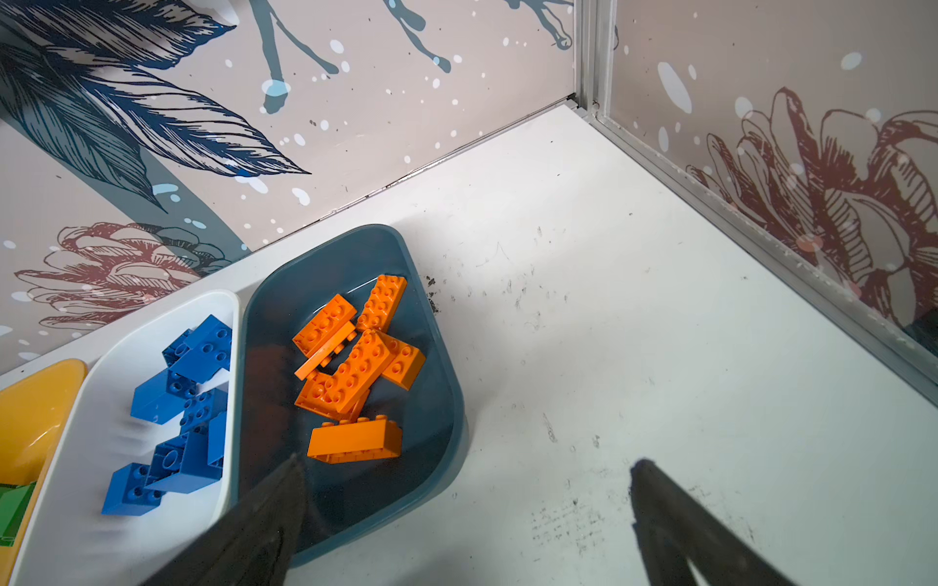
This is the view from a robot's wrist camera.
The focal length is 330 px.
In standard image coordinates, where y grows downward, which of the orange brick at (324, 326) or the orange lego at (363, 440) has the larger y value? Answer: The orange lego.
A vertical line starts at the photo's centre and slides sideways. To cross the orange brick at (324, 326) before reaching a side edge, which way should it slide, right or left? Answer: Left.
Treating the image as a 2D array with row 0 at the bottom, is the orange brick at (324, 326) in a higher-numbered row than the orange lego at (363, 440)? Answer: Yes.
